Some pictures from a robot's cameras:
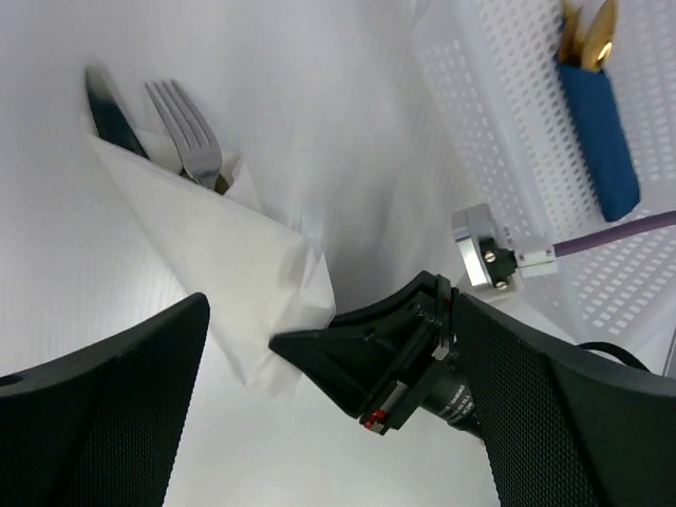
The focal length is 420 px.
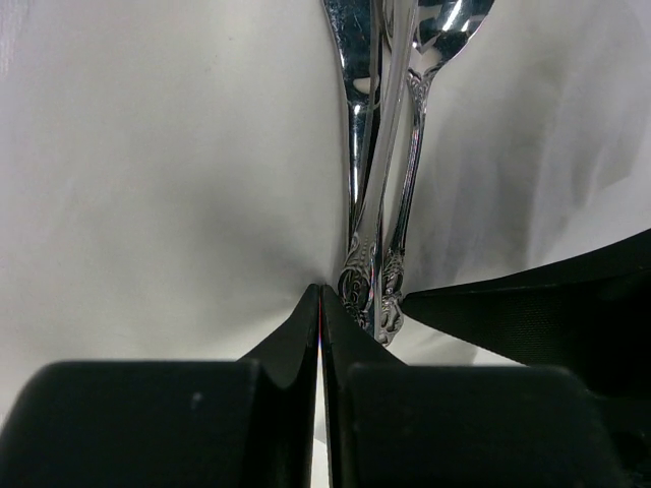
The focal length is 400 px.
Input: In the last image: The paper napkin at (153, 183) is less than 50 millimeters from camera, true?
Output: no
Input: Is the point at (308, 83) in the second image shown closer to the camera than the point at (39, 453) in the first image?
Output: no
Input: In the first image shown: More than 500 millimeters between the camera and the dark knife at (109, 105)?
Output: no
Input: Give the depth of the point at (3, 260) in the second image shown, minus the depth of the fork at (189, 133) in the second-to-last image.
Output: -159 millimeters
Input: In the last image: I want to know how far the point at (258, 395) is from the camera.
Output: 36 millimeters
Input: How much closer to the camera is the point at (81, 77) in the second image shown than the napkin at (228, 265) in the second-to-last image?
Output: 196 millimeters
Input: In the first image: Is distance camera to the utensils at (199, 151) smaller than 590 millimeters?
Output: yes
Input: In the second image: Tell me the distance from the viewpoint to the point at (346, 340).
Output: 93 millimeters
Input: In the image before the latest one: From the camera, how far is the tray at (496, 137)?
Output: 271 millimeters
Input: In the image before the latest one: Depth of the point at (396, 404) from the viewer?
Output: 264 millimeters
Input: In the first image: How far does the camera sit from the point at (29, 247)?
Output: 240 millimeters
